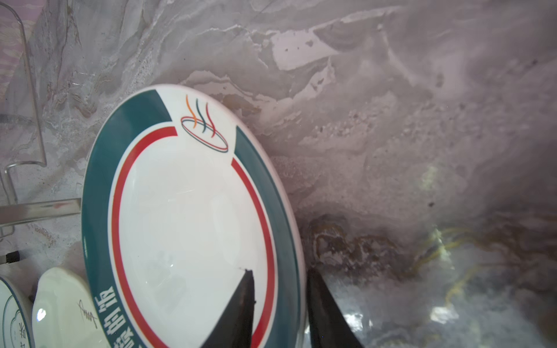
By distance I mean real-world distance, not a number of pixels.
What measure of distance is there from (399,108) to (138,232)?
0.20 m

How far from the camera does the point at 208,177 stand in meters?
0.13

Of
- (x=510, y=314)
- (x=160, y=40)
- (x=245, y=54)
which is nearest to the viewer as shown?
(x=510, y=314)

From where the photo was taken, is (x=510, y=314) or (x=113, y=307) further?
(x=113, y=307)

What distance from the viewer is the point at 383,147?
90 mm

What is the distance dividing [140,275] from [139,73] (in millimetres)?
160

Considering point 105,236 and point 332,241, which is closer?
point 332,241

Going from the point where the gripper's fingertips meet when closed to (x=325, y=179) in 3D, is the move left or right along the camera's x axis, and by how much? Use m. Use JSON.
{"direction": "right", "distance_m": 0.025}

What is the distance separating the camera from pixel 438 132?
3.21 inches

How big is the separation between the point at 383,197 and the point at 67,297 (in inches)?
13.64

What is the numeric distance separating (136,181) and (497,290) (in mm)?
217

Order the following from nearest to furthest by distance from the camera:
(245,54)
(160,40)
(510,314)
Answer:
(510,314), (245,54), (160,40)

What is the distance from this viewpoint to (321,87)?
10.1cm

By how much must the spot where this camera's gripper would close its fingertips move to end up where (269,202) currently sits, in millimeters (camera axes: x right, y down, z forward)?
(-4, -35, 5)

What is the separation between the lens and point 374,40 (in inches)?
3.56

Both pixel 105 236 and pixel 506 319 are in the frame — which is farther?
pixel 105 236

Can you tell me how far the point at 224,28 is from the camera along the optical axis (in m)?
0.13

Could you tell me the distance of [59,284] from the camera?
8.59 inches

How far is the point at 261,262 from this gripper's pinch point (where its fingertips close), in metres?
0.02

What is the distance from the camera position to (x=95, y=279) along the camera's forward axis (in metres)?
0.16

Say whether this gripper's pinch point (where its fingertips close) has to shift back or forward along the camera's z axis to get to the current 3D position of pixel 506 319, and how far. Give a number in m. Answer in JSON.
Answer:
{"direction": "back", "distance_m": 0.019}

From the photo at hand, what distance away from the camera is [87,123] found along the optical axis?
20.6cm

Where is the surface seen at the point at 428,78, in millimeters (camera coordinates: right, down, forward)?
(62, -36, 82)

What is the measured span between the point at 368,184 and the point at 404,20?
0.228 ft

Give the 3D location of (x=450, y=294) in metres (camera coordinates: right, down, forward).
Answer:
(0.071, 0.049, 0.082)

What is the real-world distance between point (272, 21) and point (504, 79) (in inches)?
4.22

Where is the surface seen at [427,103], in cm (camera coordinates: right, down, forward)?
(6.3, -2.6, 8.3)
